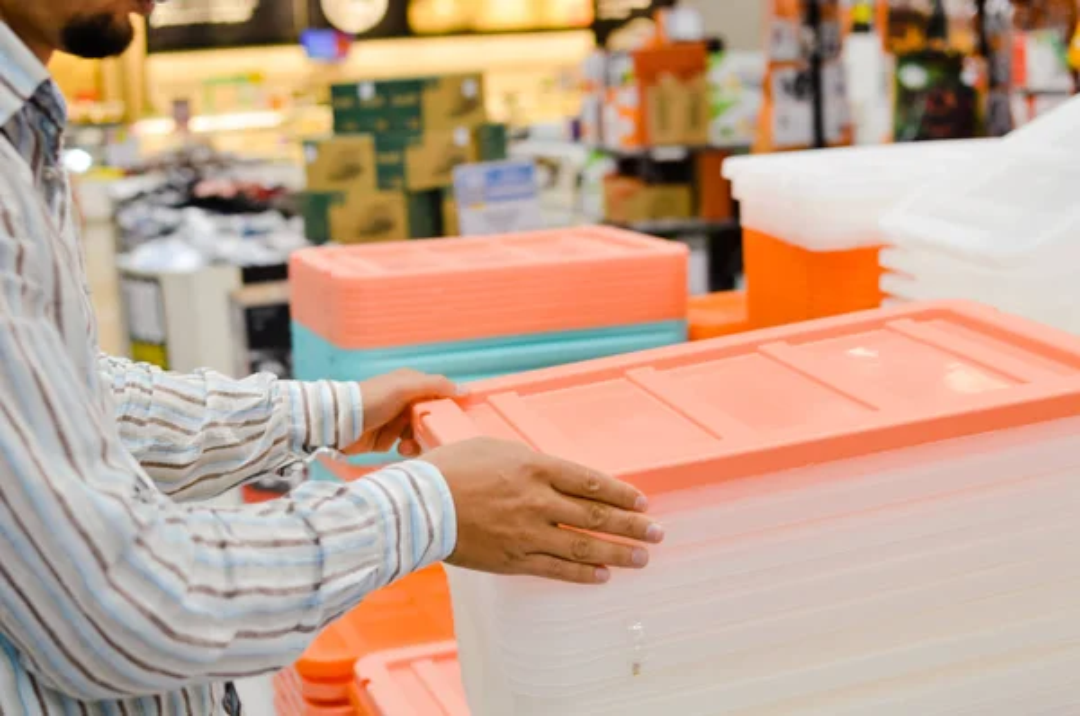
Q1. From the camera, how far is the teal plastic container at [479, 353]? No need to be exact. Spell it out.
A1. Two hundred seventy-seven centimetres

